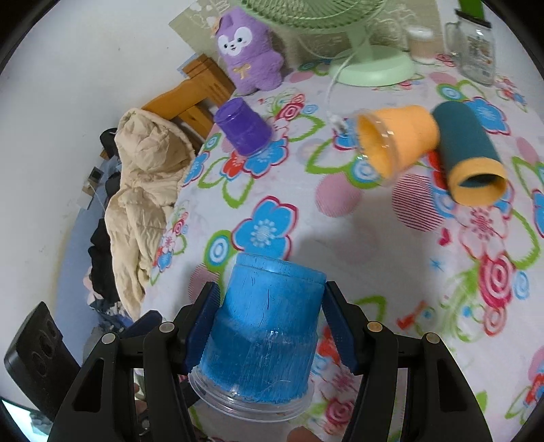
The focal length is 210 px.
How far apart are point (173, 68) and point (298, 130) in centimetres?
48.6

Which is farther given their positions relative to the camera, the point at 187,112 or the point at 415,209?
the point at 187,112

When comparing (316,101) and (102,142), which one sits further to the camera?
(102,142)

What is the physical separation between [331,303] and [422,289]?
10.7 centimetres

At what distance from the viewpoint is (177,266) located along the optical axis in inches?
11.75

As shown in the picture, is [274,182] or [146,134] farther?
[146,134]

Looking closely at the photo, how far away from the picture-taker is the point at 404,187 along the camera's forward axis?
0.586ft

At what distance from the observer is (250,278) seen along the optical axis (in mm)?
98

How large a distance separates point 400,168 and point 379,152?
0.049m

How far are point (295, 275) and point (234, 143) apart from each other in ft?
0.832

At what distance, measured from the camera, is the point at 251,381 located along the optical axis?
3.10 inches

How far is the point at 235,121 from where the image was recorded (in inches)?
10.02

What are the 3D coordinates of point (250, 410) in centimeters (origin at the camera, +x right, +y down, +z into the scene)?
(-1.0, 8.6, 7.4)

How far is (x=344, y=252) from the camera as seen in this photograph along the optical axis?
0.188 metres

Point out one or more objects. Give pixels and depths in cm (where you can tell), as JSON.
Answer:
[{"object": "floral tablecloth", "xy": [357, 244], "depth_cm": 18.4}, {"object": "orange cup", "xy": [397, 139], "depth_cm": 13.6}, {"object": "blue cup", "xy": [265, 326], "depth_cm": 8.8}, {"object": "dark teal cup", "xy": [469, 153]}]

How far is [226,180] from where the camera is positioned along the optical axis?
31.5 centimetres

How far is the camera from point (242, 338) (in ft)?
0.285

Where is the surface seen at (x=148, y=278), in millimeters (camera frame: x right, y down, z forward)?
(-299, 112, 444)
